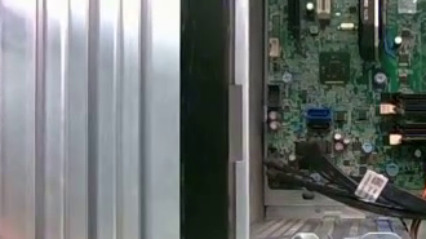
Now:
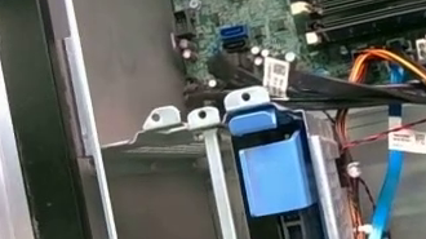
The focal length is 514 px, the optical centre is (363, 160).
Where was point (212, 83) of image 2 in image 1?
[292, 157]
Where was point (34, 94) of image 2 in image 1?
[204, 210]
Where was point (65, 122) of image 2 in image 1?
[226, 237]
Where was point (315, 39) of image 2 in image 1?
[397, 141]
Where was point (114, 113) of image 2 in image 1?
hidden
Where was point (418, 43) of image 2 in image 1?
out of view
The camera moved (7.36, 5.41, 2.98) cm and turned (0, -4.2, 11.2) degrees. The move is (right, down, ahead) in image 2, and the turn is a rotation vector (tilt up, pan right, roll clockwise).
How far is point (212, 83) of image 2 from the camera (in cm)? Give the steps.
In image 1: (292, 157)
Lens distortion: small
Without the rotation = (292, 157) rotated by (0, 4.2, -11.2) degrees = (331, 167)
Shift in x = 331 - 212 = 119 px
Pixels from centre = 331 - 363 = -32 px
Depth = (focal length * move right - pixels from centre * move ahead) / shift = (514 * 7.36 - (-32) * 2.98) / 119 = (3783.04 - (-95.36)) / 119 = 3878.4 / 119 = 32.6 cm
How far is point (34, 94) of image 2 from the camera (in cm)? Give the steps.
In image 1: (204, 210)
Lens distortion: too large to triangulate
Depth ~ 18.0 cm
